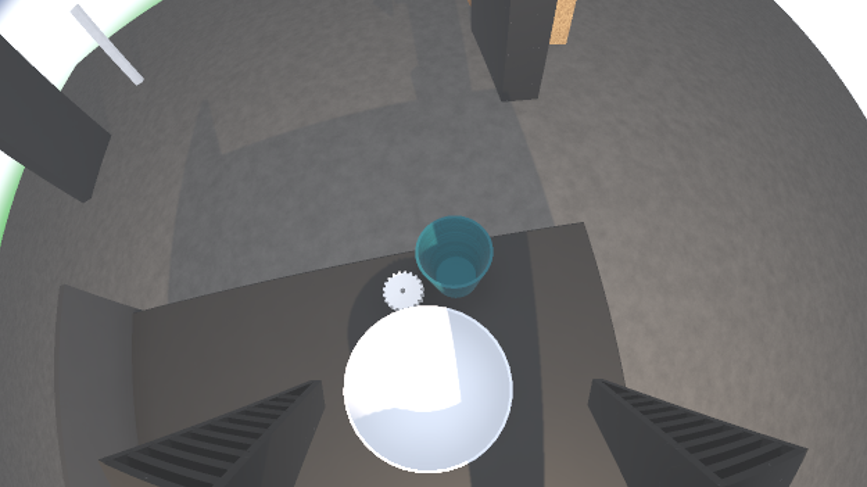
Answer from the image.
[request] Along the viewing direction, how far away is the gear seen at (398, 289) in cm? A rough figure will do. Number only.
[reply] 43
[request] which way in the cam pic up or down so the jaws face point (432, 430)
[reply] down
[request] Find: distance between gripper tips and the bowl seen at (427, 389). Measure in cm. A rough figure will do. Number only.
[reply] 31
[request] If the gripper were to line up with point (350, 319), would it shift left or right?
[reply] left
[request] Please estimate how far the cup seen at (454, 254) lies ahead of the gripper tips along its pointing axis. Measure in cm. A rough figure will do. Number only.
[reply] 34
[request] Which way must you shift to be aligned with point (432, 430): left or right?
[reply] left
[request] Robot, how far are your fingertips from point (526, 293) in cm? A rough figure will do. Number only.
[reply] 34
